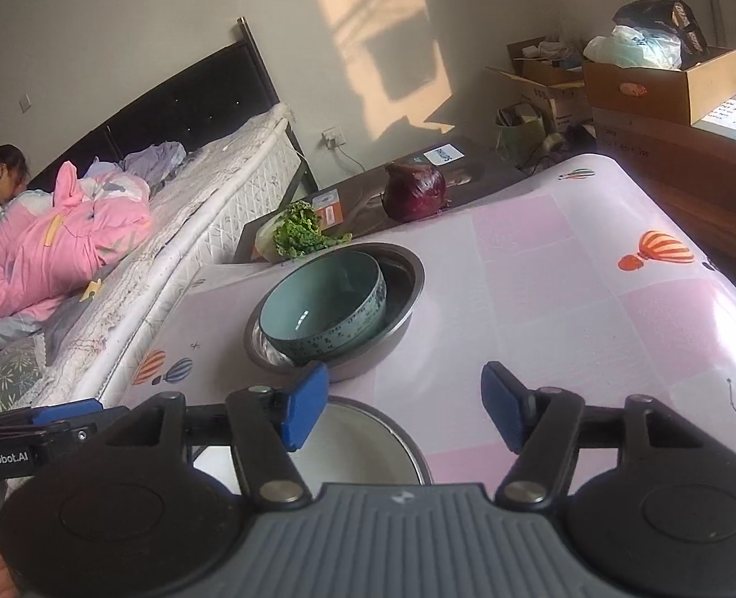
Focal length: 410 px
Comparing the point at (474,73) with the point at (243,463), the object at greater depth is the point at (474,73).
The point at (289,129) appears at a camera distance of 1.79 m.
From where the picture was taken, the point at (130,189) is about 1.07 m away.
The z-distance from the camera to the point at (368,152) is 1.90 m.
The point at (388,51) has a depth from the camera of 1.60 m.
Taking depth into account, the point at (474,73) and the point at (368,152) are 0.63 m apart.
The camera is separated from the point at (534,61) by 1.37 m.
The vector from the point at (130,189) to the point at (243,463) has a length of 1.27 m.
